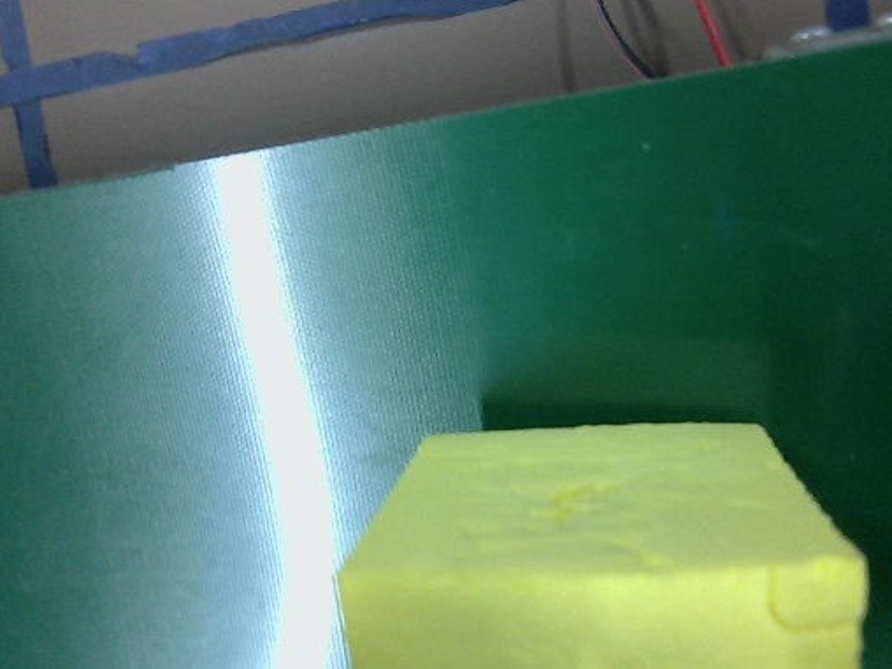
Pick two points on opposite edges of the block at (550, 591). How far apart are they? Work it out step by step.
Actual size ≈ 6.5 cm
Edges: (341, 591), (866, 591)
Size in the image = 866 − 341 = 525 px
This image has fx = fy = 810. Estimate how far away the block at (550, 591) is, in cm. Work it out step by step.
Distance = focal length × actual size / size in the image = 810 × 6.5 / 525 = 10.0 cm
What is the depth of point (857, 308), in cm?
14.8
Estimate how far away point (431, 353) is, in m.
0.165
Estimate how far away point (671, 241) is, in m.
0.152
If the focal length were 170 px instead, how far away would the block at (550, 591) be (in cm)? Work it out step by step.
Distance = focal length × actual size / size in the image = 170 × 6.5 / 525 = 2.1 cm
